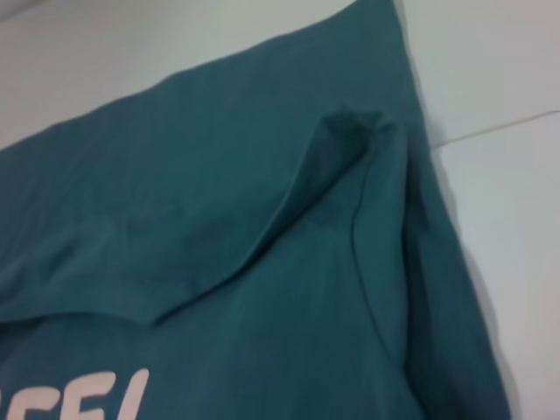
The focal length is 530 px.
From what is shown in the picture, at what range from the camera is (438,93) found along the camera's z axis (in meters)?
0.341

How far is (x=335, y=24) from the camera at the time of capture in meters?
0.442

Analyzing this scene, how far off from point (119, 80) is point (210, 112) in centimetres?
17.1

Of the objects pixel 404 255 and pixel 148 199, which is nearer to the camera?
pixel 404 255

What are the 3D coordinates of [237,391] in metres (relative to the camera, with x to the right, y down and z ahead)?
(-0.024, 0.089, 0.263)

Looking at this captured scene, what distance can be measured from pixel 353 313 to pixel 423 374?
43 millimetres

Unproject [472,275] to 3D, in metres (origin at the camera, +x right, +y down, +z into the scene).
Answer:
(0.088, 0.030, 0.253)

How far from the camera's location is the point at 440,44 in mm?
371

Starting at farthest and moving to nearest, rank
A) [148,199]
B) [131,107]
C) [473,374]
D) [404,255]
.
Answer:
[131,107]
[148,199]
[404,255]
[473,374]

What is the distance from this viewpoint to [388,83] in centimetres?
36.5

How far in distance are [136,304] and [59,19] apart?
0.608 m

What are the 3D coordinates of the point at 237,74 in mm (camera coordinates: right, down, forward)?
(-41, -119, 461)

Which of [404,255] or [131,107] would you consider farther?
[131,107]

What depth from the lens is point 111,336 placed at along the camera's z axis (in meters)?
0.326

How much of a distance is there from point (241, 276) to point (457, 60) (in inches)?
7.91

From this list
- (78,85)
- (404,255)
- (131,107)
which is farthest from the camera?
(78,85)

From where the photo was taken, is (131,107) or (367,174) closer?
(367,174)

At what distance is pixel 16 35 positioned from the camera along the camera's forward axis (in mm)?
824

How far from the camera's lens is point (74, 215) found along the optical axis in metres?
0.430

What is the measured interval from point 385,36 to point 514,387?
0.275 meters

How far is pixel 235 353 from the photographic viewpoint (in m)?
0.277

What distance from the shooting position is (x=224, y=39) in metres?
0.517

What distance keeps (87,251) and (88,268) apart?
18mm
